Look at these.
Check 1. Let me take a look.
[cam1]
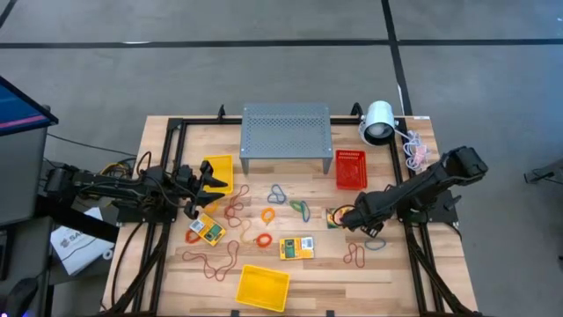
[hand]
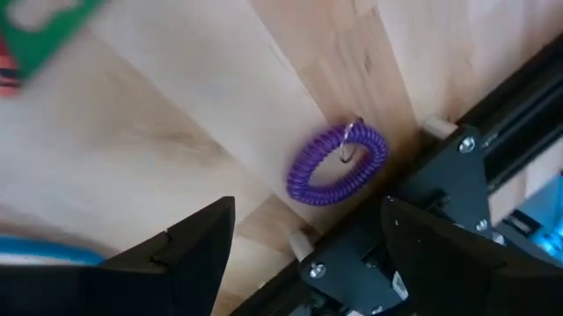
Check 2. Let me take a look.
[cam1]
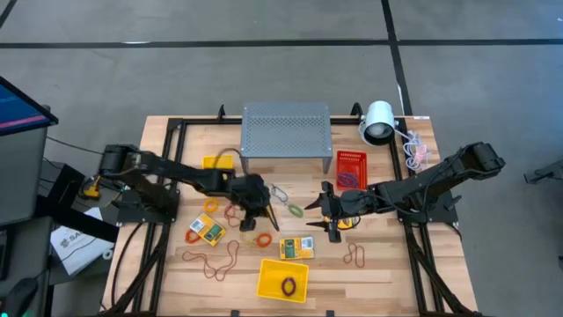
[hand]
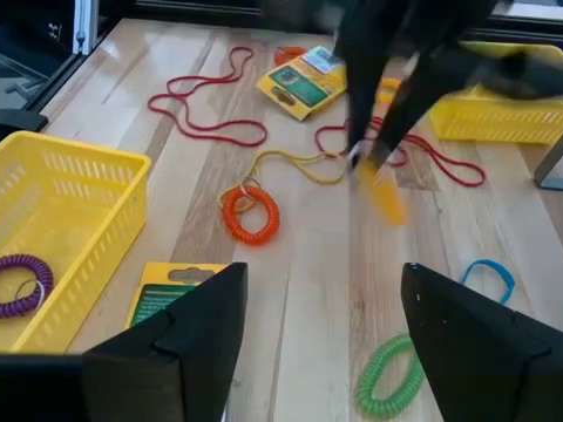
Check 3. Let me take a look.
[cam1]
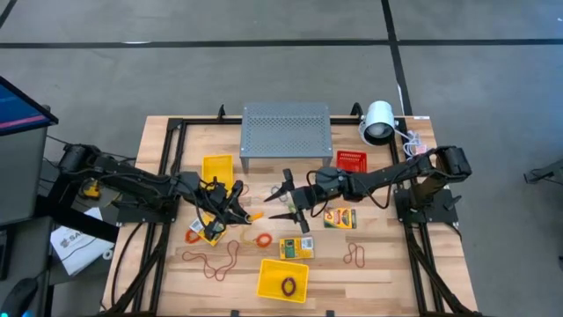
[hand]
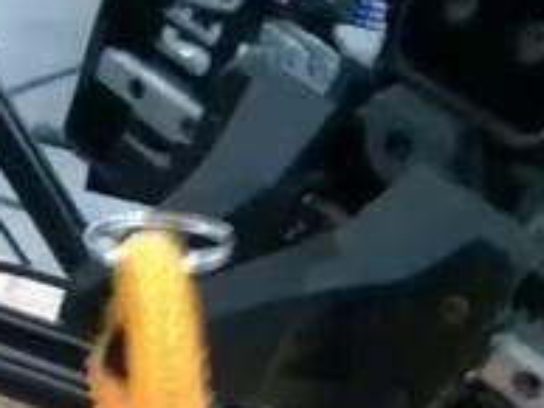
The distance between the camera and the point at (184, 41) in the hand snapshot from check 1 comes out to 9.5 cm.
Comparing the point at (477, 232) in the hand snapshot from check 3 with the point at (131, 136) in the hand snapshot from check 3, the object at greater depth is the point at (131, 136) in the hand snapshot from check 3.
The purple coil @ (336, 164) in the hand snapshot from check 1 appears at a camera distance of 15.4 cm.
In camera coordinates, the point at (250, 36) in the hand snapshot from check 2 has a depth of 52.1 cm.
